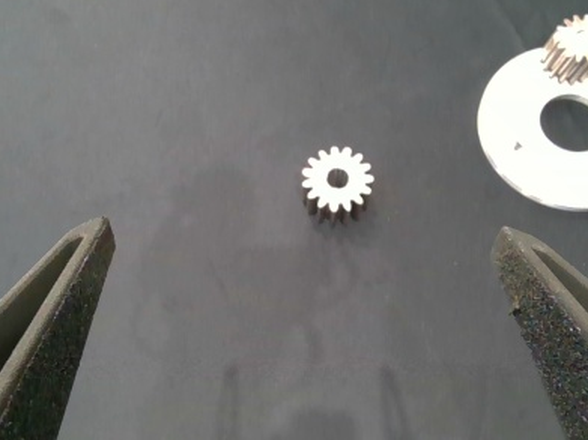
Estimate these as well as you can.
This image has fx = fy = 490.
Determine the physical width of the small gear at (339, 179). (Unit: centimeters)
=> 4.7 cm
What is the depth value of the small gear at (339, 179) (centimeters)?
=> 36.7 cm
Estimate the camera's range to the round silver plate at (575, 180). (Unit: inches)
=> 14.3 in
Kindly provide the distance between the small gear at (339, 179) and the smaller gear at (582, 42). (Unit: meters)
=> 0.211 m
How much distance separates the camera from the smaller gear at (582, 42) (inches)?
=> 14.3 in
